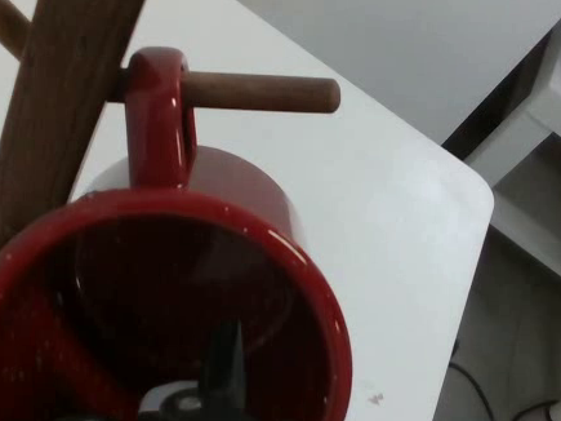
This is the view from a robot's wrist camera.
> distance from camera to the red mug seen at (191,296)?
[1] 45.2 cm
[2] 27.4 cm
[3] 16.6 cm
2
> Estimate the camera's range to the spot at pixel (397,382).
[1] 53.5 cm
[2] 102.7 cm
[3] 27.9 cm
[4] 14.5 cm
1
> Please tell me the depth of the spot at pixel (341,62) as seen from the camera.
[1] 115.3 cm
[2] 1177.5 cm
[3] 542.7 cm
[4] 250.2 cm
1
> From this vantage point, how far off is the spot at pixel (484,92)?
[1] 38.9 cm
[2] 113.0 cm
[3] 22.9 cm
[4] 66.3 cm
2
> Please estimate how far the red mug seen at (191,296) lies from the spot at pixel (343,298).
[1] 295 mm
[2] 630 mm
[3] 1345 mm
1
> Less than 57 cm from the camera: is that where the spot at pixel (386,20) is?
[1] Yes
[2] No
2
